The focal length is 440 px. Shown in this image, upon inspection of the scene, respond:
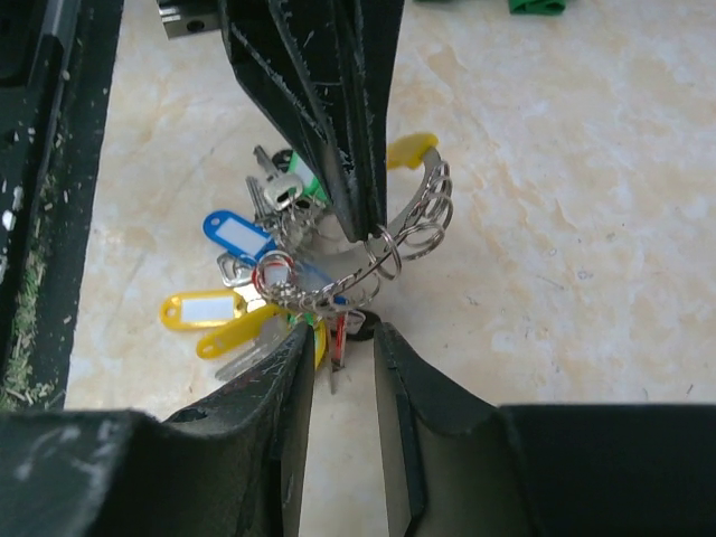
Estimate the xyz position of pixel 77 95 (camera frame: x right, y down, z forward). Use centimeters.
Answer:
(-20.2, -12.7, 31.3)

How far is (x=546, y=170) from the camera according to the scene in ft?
1.025

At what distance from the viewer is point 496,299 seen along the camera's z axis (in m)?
0.273

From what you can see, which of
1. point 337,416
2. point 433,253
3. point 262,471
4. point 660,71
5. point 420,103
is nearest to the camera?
point 262,471

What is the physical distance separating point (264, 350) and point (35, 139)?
208 millimetres

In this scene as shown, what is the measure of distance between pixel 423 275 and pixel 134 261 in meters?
0.174

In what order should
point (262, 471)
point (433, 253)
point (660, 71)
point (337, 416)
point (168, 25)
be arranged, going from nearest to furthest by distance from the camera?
1. point (262, 471)
2. point (168, 25)
3. point (337, 416)
4. point (433, 253)
5. point (660, 71)

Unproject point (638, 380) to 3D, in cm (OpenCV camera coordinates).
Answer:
(17.1, 6.6, 26.4)

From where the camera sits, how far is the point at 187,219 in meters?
0.270

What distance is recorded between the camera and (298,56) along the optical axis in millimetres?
112

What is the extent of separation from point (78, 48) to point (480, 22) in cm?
31.6

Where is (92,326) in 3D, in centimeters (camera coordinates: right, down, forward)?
(-14.8, 3.0, 24.2)

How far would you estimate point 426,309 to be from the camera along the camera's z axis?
266 millimetres

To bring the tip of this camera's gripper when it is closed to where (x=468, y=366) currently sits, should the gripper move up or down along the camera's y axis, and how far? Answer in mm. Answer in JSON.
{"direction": "down", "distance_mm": 35}

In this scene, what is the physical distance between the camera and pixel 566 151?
0.321 metres

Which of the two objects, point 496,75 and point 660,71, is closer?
point 496,75

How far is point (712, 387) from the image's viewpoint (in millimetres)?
268

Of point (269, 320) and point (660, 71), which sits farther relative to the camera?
point (660, 71)

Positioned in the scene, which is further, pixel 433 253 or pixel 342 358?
pixel 433 253

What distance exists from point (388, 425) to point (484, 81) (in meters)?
0.309

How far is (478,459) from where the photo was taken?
0.045m

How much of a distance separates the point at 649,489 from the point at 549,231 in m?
0.289

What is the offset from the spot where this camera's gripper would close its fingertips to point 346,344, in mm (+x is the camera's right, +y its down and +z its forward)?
(-3, 21, 102)

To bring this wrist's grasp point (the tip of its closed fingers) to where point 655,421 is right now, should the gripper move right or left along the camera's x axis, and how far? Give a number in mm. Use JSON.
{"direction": "right", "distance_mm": 27}

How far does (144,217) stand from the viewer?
26.8cm

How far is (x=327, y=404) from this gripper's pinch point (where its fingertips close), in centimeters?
10.6

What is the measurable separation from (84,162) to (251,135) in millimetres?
115
